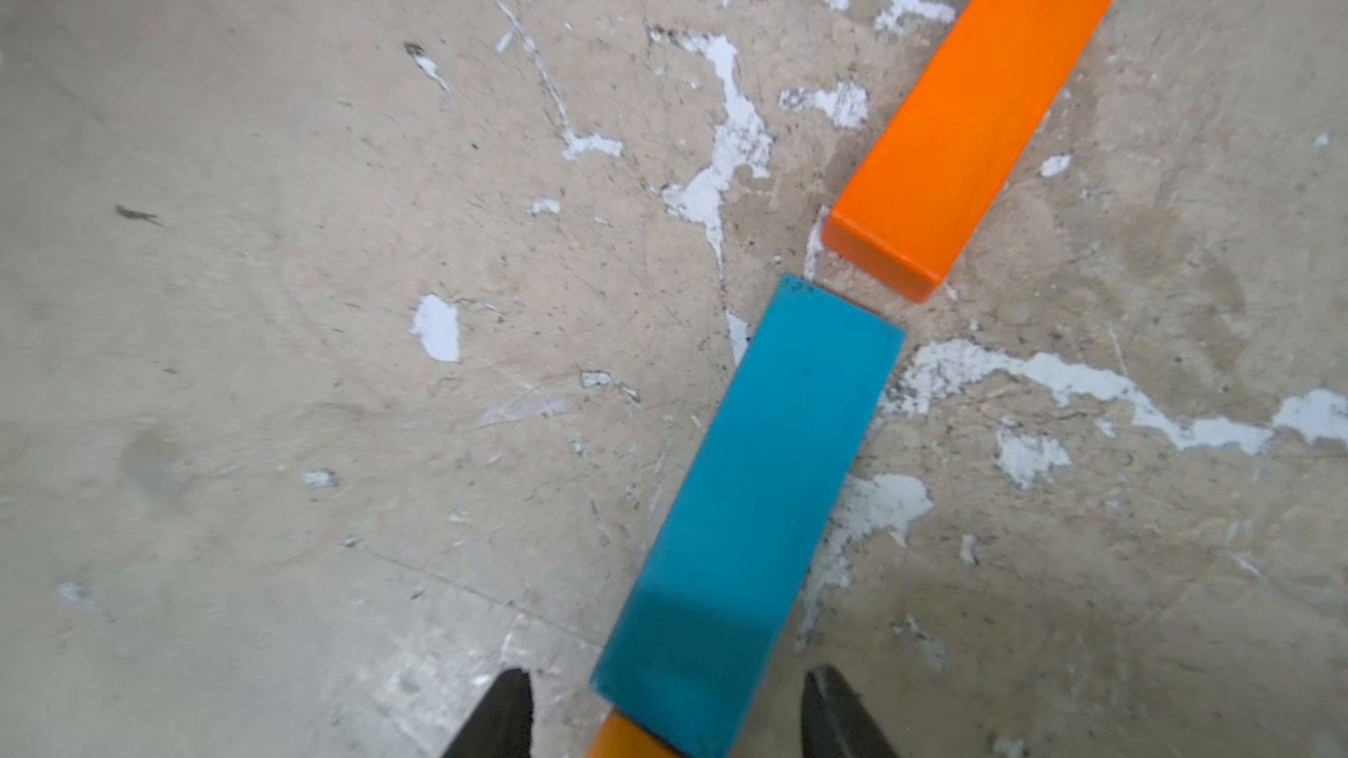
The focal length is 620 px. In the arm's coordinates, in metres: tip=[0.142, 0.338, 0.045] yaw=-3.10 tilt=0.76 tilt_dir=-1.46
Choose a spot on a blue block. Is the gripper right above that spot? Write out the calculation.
Blue block: pixel (718, 584)
Going straight down, the gripper lands at: (673, 676)
Gap right in the picture ≈ 0.009 m
Gap up in the picture ≈ 0.016 m
Picture right, in the arm's axes = (cos(yaw), sin(yaw)) = (cos(-3.10), sin(-3.10)) = (-0.999, -0.042)
Picture up, in the arm's axes = (-sin(yaw), cos(yaw)) = (0.042, -0.999)
Move = gap right * picture right + gap up * picture up = 0.009 * (-0.999, -0.042) + 0.016 * (0.042, -0.999) = (-0.008, -0.016) m
New position = tip + move = (0.142, 0.338) + (-0.008, -0.016) = (0.134, 0.322) m
Distance to move = sqrt((-0.008)^2 + (-0.016)^2) = 0.018 m
Lined up (within 0.02 m)? 0.018 < 0.02, so yes
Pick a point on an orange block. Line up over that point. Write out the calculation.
Orange block: pixel (932, 176)
Going straight down, the gripper lands at: (673, 676)
Gap right in the picture ≈ 0.059 m
Gap up in the picture ≈ 0.099 m
Picture right, in the arm's axes = (cos(yaw), sin(yaw)) = (cos(-3.10), sin(-3.10)) = (-0.999, -0.042)
Picture up, in the arm's axes = (-sin(yaw), cos(yaw)) = (0.042, -0.999)
Move = gap right * picture right + gap up * picture up = 0.059 * (-0.999, -0.042) + 0.099 * (0.042, -0.999) = (-0.055, -0.101) m
New position = tip + move = (0.142, 0.338) + (-0.055, -0.101) = (0.087, 0.237) m
Distance to move = sqrt((-0.055)^2 + (-0.101)^2) = 0.115 m
Lined up before the move (within 0.02 m)? 0.115 >= 0.02, so no
